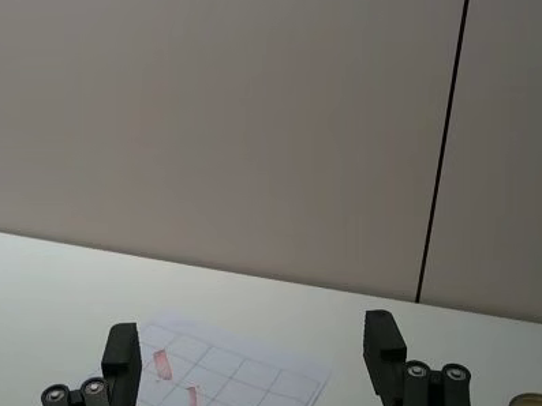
**Question:** Please report the distance between the lens and the surface at (295,141). (in mm) Tell me briefly.
**Answer:** It's about 632 mm away.

**Question:** How far from the camera would you say the surface at (459,121) is (mm)? Tell me briefly.
**Answer:** The camera is 589 mm from the surface at (459,121).

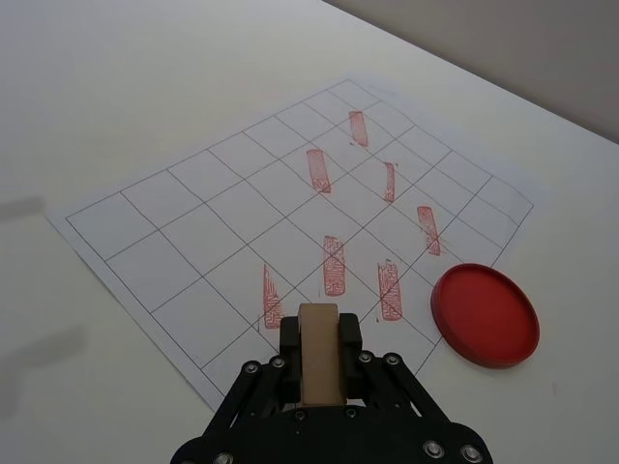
**Question:** Please report the distance between the lens and the stamp located at (320,365). (in mm) Tell me briefly.
**Answer:** It's about 153 mm away.

**Question:** How far from the camera would you say the flat round red disc located at (486,314) is (mm)? Tell me briefly.
**Answer:** The camera is 229 mm from the flat round red disc located at (486,314).

